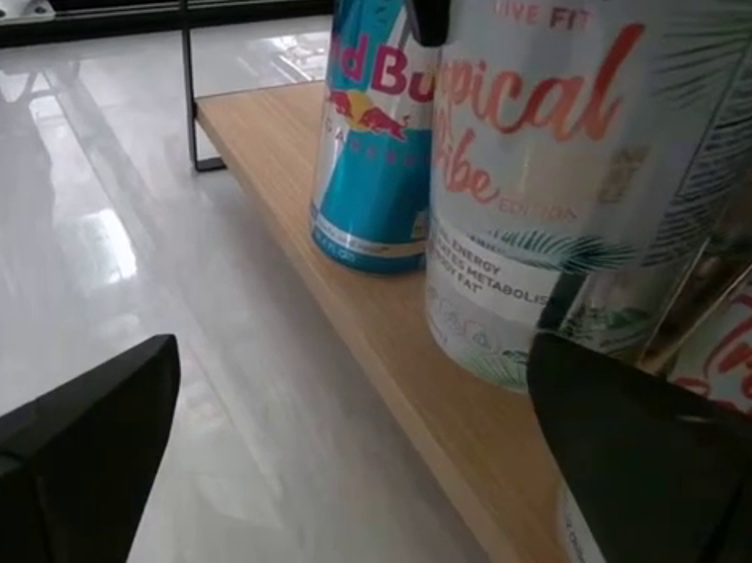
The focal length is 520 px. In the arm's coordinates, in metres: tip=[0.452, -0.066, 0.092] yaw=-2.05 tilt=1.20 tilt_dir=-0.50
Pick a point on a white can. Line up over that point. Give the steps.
White can: pixel (551, 178)
Going straight down, the gripper lands at: (325, 536)
Error right in the image ≈ 0.029 m
Error up in the image ≈ 0.006 m
Image right, in the arm's axes = (cos(yaw), sin(yaw)) = (cos(-2.05), sin(-2.05)) = (-0.461, -0.887)
Image up, in the arm's axes = (-sin(yaw), cos(yaw)) = (0.887, -0.461)
Move = error right * image right + error up * image up = 0.029 * (-0.461, -0.887) + 0.006 * (0.887, -0.461) = (-0.008, -0.028) m
Goal = tip + move = (0.452, -0.066) + (-0.008, -0.028) = (0.444, -0.094) m
Length of the move = sqrt((-0.008)^2 + (-0.028)^2) = 0.029 m
Lined up to begin with (within 0.02 m)? 0.029 >= 0.02, so no
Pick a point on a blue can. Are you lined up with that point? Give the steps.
Blue can: pixel (378, 123)
Going straight down, the gripper lands at: (325, 536)
Error right in the image ≈ 0.010 m
Error up in the image ≈ 0.075 m
Image right, in the arm's axes = (cos(yaw), sin(yaw)) = (cos(-2.05), sin(-2.05)) = (-0.461, -0.887)
Image up, in the arm's axes = (-sin(yaw), cos(yaw)) = (0.887, -0.461)
Move = error right * image right + error up * image up = 0.010 * (-0.461, -0.887) + 0.075 * (0.887, -0.461) = (0.062, -0.043) m
Goal = tip + move = (0.452, -0.066) + (0.062, -0.043) = (0.514, -0.109) m
Length of the move = sqrt(0.062^2 + (-0.043)^2) = 0.075 m
Lined up (within 0.02 m)? 0.075 >= 0.02, so no
